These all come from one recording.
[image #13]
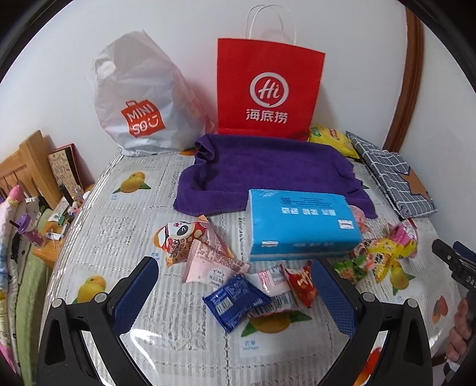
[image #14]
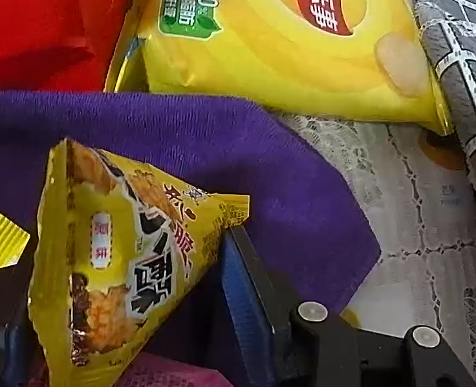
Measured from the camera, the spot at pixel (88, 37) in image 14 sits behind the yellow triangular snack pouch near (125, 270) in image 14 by 5.7 cm.
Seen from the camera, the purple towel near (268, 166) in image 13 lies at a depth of 38.2 cm.
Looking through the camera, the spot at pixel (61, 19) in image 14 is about 12.6 cm away.
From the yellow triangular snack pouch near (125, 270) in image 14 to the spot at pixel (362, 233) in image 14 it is 10.6 cm.
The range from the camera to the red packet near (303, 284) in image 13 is 18.3 cm.
